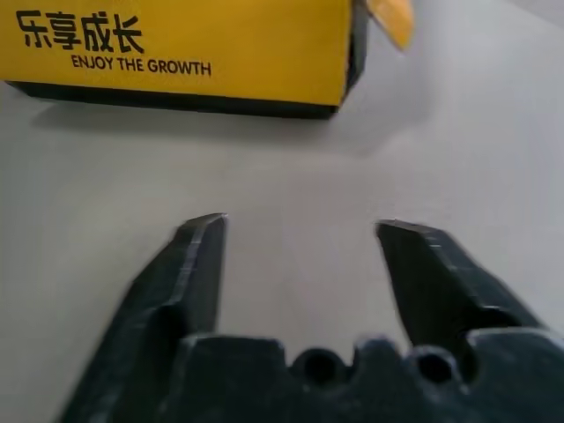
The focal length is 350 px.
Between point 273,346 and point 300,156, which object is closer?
point 273,346

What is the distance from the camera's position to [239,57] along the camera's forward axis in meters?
0.128

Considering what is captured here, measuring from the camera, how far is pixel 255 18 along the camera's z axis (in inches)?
4.70

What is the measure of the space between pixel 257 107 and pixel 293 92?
0.72 inches

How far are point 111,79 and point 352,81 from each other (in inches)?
3.81

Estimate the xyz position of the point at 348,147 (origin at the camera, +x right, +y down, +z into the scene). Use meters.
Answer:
(0.031, -0.028, 0.153)

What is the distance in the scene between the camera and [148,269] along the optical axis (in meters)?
0.069

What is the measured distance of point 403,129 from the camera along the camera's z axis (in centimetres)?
15.5

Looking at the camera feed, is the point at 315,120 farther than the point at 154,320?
Yes

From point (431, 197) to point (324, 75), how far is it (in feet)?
0.205

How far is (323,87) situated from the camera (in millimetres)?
129

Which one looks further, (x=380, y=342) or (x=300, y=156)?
(x=300, y=156)

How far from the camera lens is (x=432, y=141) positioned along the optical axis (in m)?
0.151

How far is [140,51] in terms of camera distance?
132mm

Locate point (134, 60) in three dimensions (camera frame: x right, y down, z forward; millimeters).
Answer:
(-56, -59, 134)

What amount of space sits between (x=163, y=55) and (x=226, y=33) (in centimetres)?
2.7

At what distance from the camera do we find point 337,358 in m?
0.062

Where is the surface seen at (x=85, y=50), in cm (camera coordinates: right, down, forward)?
(-7.5, -6.3, 13.5)

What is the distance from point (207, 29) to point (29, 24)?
0.232 feet

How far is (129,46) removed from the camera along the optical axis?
131 millimetres
